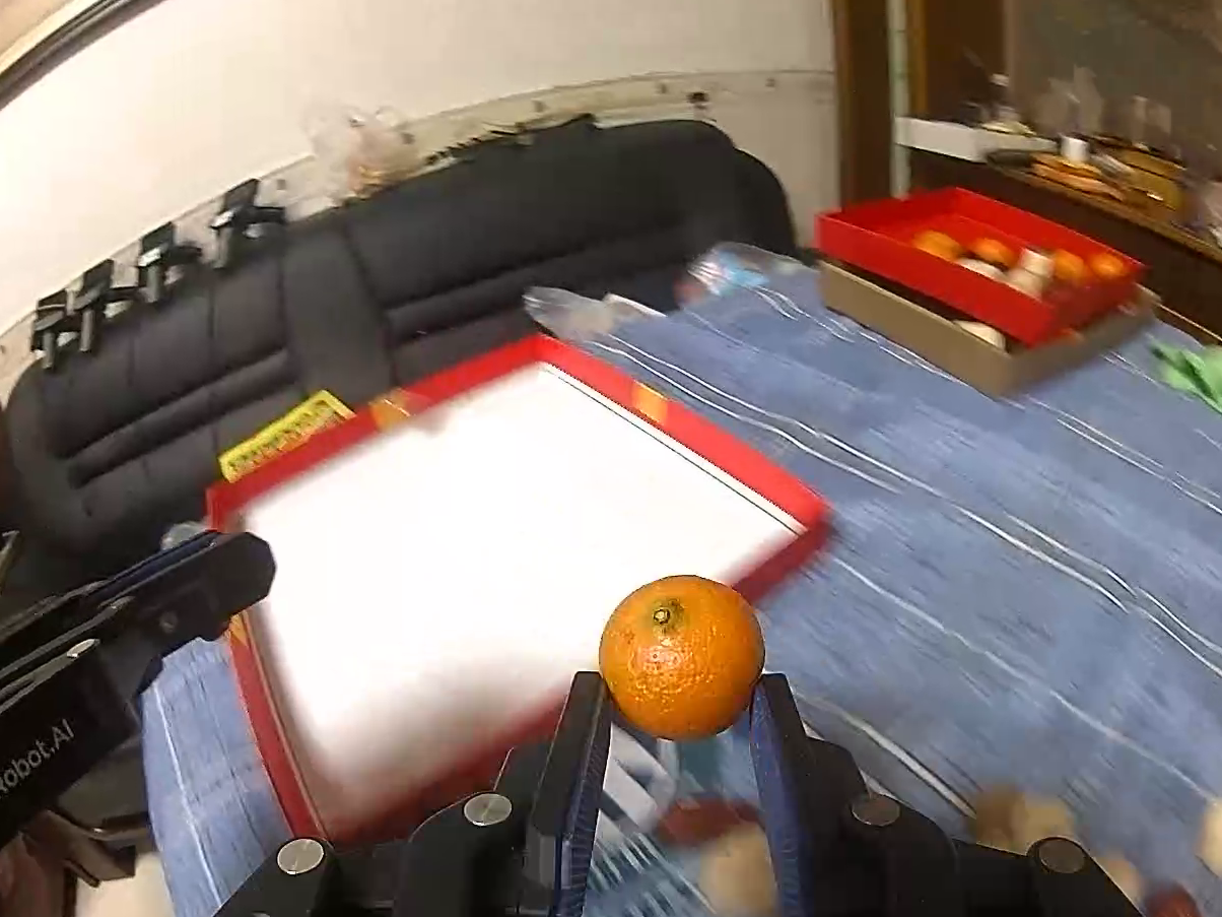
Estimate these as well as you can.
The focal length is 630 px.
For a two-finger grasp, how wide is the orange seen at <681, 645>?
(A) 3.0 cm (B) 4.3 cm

A

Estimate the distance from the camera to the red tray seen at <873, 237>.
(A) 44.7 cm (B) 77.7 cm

A

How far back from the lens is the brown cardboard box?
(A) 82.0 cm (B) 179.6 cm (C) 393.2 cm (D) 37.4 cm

D

